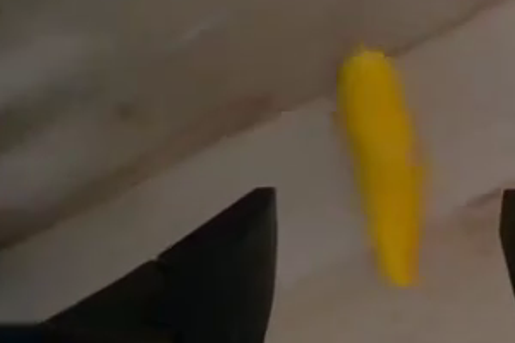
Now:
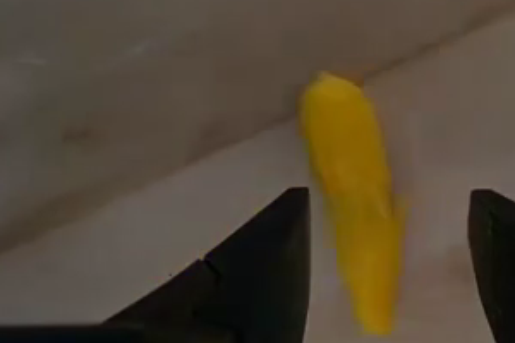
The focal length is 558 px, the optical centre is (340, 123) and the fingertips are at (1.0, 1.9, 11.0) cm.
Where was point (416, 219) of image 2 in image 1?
[439, 178]
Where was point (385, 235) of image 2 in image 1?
[409, 196]
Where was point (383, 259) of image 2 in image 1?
[407, 218]
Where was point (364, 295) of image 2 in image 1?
[390, 251]
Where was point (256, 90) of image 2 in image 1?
[300, 62]
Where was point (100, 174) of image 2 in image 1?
[155, 140]
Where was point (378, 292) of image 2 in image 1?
[403, 248]
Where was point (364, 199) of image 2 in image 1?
[392, 161]
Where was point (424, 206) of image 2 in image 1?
[446, 166]
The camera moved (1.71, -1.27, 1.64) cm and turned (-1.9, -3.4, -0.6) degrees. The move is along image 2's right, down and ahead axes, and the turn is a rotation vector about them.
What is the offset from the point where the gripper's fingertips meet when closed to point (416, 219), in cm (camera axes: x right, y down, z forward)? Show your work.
Same point in image 1: (439, 178)
Lens distortion: small
Corrected for the turn = (439, 178) rotated by (1.9, 3.4, 0.6) degrees = (473, 161)
Disparity in y = 161 - 219 = -58 px
Pixels from centre = 161 - 123 = 38 px
Depth = (focal length * move down - pixels from centre * move ahead) / disparity = (558 * (-1.27) - 38 * 1.64) / (-58) = (-708.66 - 62.32) / (-58) = -770.98 / (-58) = 13.3 cm
Right of the camera = (x - centre x) * depth / focal length = (416 - 340) * 13.3 / 558 = 1.8 cm
Down from the camera = (y - centre y) * depth / focal length = (219 - 123) * 13.3 / 558 = 2.3 cm
Offset = (right, down, depth) - fingertips = (1.8, 2.3, 13.3) - (1.0, 1.9, 11.0) = (0.8, 0.4, 2.3) cm
Is that point where the fingertips would close? no
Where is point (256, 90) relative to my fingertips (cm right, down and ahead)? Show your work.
Same point in image 1: (300, 62)
Lens distortion: small
Corrected for the turn = (300, 62) rotated by (1.9, 3.4, 0.6) degrees = (334, 43)
Disparity in x = 334 - 256 = 78 px
Pixels from centre = 334 - 340 = -6 px
Depth = (focal length * move right - pixels from centre * move ahead) / disparity = (558 * 1.71 - (-6) * 1.64) / 78 = (954.18 - (-9.84)) / 78 = 964.02 / 78 = 12.4 cm
Right of the camera = (x - centre x) * depth / focal length = (256 - 340) * 12.4 / 558 = -1.9 cm
Down from the camera = (y - centre y) * depth / focal length = (90 - 123) * 12.4 / 558 = -0.7 cm
Offset = (right, down, depth) - fingertips = (-1.9, -0.7, 12.4) - (1.0, 1.9, 11.0) = (-2.9, -2.6, 1.4) cm
Is that point where the fingertips would close? no
